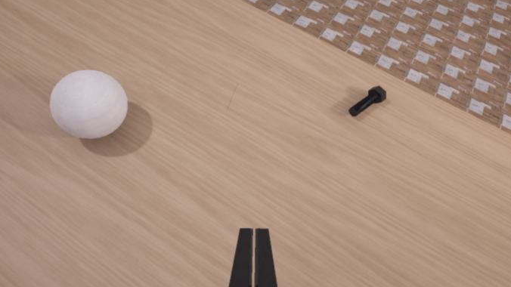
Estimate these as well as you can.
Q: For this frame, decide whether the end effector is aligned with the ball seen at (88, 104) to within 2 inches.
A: no
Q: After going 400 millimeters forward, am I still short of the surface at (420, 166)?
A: no
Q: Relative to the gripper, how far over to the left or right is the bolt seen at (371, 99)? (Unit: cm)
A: right by 13.8 centimeters
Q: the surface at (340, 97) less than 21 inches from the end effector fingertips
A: yes
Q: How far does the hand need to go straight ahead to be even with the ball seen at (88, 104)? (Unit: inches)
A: 5.6 inches
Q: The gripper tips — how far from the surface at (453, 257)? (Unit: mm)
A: 257 millimeters
